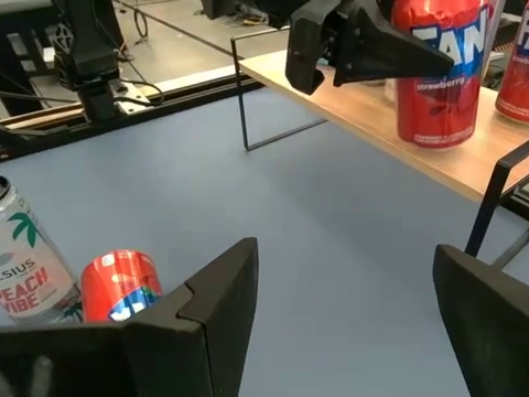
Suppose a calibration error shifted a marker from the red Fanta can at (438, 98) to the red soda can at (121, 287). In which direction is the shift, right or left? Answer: Left
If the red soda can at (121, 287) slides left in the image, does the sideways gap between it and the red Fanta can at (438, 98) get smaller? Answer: No
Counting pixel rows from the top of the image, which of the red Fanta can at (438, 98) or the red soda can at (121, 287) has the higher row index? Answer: The red soda can
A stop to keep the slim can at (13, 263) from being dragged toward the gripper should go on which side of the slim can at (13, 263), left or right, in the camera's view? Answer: Right
